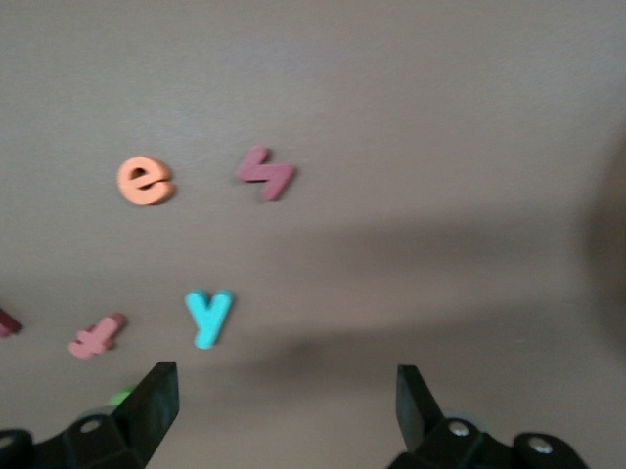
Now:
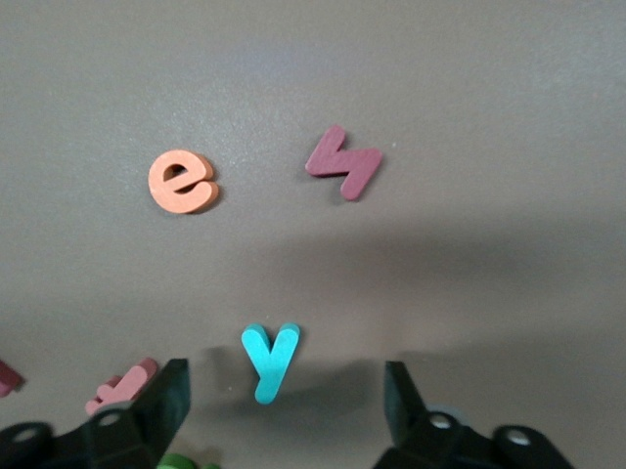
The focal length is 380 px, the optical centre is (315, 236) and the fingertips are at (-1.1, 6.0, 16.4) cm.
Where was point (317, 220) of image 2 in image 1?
[245, 214]
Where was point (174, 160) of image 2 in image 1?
[138, 164]
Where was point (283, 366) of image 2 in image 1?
[218, 322]
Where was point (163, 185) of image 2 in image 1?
[129, 182]
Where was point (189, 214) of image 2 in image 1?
[149, 205]
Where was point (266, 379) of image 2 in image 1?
[204, 330]
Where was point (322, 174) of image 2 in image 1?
[248, 180]
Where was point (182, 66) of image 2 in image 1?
[145, 91]
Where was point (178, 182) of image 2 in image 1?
[141, 181]
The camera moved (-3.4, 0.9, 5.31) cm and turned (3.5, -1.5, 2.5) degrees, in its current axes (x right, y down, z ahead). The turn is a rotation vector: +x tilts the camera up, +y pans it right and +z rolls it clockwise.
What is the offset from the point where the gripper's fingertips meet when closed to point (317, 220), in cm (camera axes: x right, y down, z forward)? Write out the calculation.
Match in image 1: (245, 214)
Lens distortion: small
With the camera's turn undone = (245, 214) rotated by (-3.5, 1.5, -2.5) degrees = (255, 240)
Disparity in x = 255 - 317 = -62 px
Pixels from centre = 255 - 315 = -60 px
Depth = (focal length * move right - pixels from centre * move ahead) / disparity = (380 * (-3.4) - (-60) * 5.31) / (-62) = (-1292 - (-318.6)) / (-62) = -973.4 / (-62) = 15.7 cm
Right of the camera = (x - centre x) * depth / focal length = (317 - 315) * 15.7 / 380 = 0.1 cm
Down from the camera = (y - centre y) * depth / focal length = (220 - 236) * 15.7 / 380 = -0.7 cm
Offset = (right, down, depth) - fingertips = (0.1, -0.7, 15.7) - (-1.1, 6.0, 16.4) = (1.2, -6.7, -0.7) cm
Would the fingertips close on that exact spot? no
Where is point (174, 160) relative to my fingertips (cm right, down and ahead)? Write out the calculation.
Match in image 1: (138, 164)
Lens distortion: small
With the camera's turn undone = (138, 164) rotated by (-3.5, 1.5, -2.5) degrees = (149, 196)
Disparity in y = 196 - 160 = 36 px
Pixels from centre = 196 - 236 = -40 px
Depth = (focal length * move down - pixels from centre * move ahead) / disparity = (380 * 0.9 - (-40) * 5.31) / 36 = (342 - (-212.4)) / 36 = 554.4 / 36 = 15.4 cm
Right of the camera = (x - centre x) * depth / focal length = (174 - 315) * 15.4 / 380 = -5.7 cm
Down from the camera = (y - centre y) * depth / focal length = (160 - 236) * 15.4 / 380 = -3.1 cm
Offset = (right, down, depth) - fingertips = (-5.7, -3.1, 15.4) - (-1.1, 6.0, 16.4) = (-4.6, -9.1, -1.0) cm
Would the fingertips close on that exact spot? no
